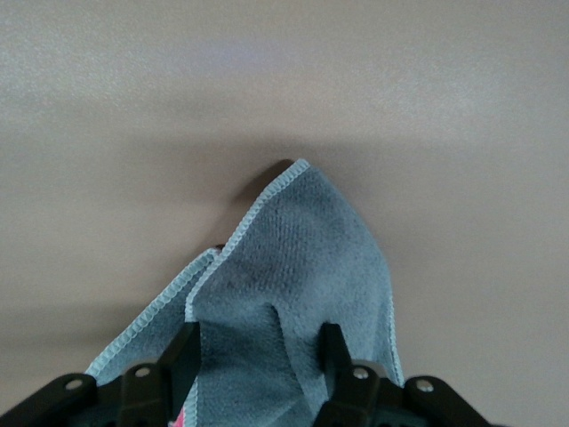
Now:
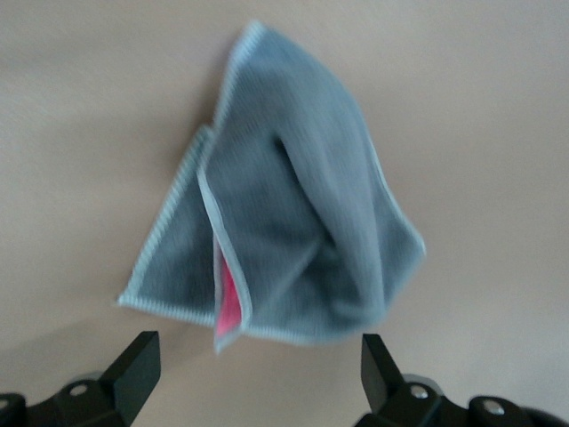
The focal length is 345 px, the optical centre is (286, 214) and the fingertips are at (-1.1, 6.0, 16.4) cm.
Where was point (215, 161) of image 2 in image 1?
[204, 299]
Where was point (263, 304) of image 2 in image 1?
out of view
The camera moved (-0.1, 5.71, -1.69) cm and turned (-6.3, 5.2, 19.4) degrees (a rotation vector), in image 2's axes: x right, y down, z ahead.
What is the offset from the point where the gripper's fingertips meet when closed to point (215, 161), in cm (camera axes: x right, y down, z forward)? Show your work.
Match in image 1: (204, 299)
Lens distortion: small
With the camera's turn undone = (204, 299) rotated by (6.3, -5.2, -19.4) degrees = (200, 289)
Disparity in y = 289 − 161 = 128 px
Pixels from centre = 289 − 214 = 75 px
Depth = (focal length × move down − pixels from centre × move ahead) ÷ disparity = (345 × 5.71 − 75 × (-1.69)) ÷ 128 = (1969.95 − (-126.75)) ÷ 128 = 2096.7 ÷ 128 = 16.4 cm
Right of the camera = (x − centre x) × depth ÷ focal length = (215 − 286) × 16.4 ÷ 345 = -3.4 cm
Down from the camera = (y − centre y) × depth ÷ focal length = (161 − 214) × 16.4 ÷ 345 = -2.5 cm
From the fingertips = (right, down, depth) − fingertips = (-3.4, -2.5, 16.4) − (-1.1, 6.0, 16.4) = (-2.3, -8.5, 0.0) cm
If I closed now, would that point be between the fingertips? no
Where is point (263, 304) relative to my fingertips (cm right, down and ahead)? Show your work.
Match in image 1: out of view, so can't triangulate
Depth ≈ 19.0 cm
Right of the camera = (x − centre x) × depth ÷ focal length = (263 − 286) × 19.0 ÷ 345 = -1.3 cm
Down from the camera = (y − centre y) × depth ÷ focal length = (304 − 214) × 19.0 ÷ 345 = 5.0 cm
From the fingertips = (right, down, depth) − fingertips = (-1.3, 5.0, 19.0) − (-1.1, 6.0, 16.4) = (-0.2, -1.0, 2.6) cm
If I closed now, would that point be between the fingertips? no
